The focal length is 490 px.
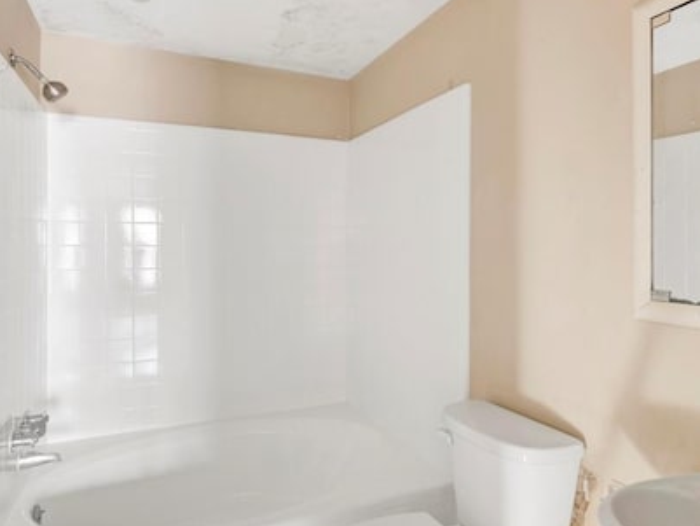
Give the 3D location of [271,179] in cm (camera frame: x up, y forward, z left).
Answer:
(47, 269, 43)

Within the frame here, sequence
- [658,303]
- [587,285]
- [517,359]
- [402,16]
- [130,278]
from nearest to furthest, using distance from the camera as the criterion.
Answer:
[658,303]
[587,285]
[517,359]
[402,16]
[130,278]

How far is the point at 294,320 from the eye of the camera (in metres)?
2.75

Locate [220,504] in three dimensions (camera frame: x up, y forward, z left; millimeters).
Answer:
(-1179, 2441, 632)

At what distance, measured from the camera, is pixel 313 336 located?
9.16ft

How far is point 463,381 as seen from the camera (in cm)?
183

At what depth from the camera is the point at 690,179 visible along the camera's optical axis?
3.50 ft

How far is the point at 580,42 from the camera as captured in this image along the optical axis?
4.35 feet

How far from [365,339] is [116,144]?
1.60 m

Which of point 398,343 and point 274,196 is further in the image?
point 274,196

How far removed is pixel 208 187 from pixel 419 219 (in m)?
1.15

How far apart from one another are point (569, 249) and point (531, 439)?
1.80 feet

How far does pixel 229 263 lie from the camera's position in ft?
8.55

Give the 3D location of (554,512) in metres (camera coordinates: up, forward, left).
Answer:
(-0.68, 1.34, -0.56)

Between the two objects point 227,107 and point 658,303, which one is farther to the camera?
point 227,107

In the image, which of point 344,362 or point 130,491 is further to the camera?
point 344,362

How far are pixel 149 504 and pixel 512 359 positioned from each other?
1807 millimetres

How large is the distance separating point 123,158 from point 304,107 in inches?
39.8

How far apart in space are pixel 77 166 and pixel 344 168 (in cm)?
138

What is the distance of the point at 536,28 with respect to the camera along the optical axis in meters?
1.48

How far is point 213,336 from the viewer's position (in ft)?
8.46

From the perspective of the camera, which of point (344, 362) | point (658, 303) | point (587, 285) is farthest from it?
point (344, 362)

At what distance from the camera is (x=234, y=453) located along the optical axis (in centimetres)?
251
